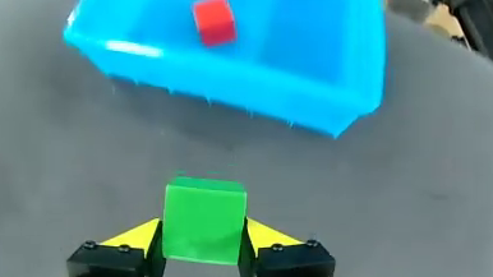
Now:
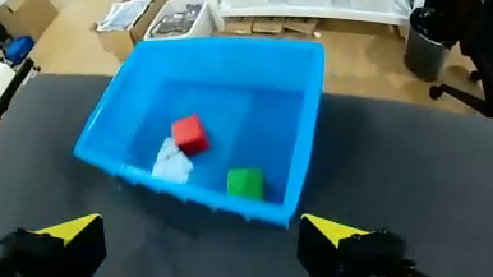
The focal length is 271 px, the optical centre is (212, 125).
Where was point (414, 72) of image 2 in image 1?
hidden
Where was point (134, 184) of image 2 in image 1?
[137, 83]
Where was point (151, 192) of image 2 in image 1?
[161, 92]
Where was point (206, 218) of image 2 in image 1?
[238, 127]
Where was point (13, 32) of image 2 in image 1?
out of view
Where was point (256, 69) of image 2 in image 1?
out of view
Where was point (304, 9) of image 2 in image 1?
out of view
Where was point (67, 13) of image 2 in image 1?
out of view
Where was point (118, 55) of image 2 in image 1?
out of view
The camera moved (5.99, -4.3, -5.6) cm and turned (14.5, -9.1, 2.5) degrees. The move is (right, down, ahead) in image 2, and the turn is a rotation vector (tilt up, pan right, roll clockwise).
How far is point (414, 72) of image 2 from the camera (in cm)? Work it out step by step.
Match in image 1: hidden, so can't triangulate
Depth by eye ≈ 100.5 cm
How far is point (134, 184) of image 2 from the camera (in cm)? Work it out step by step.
Match in image 1: (137, 83)
Lens distortion: small
Without the rotation = (137, 83) rotated by (-14.5, 9.1, -2.5) degrees = (182, 155)
Parallax in x = 182 - 134 = 48 px
Pixels from centre = 182 - 212 = -30 px
Depth = (focal length * move right - pixels from centre * move ahead) / parallax = (271 * 5.99 - (-30) * (-5.6)) / 48 = (1623.29 - 168) / 48 = 1455.29 / 48 = 30.3 cm
